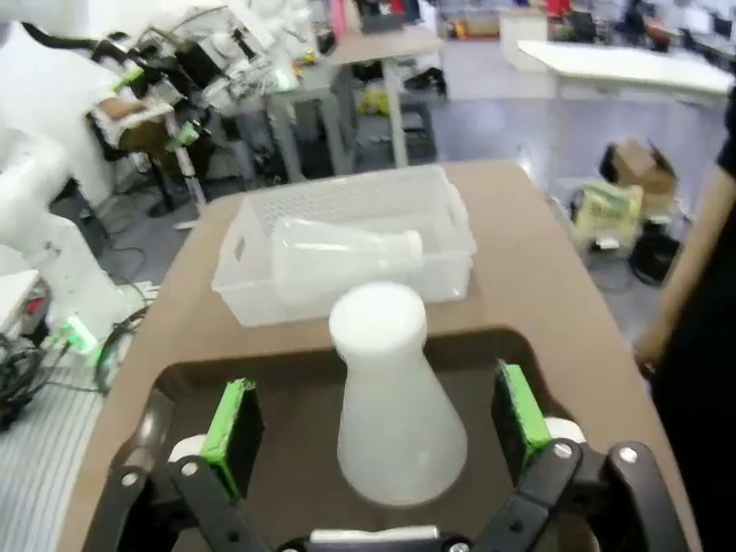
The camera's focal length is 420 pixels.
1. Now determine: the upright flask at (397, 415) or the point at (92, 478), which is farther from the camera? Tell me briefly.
I'd go with the point at (92, 478).
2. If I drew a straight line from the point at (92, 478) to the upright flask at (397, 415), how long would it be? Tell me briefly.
Straight line: 35.3 cm.
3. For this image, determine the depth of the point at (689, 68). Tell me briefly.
I'd say 142.5 cm.
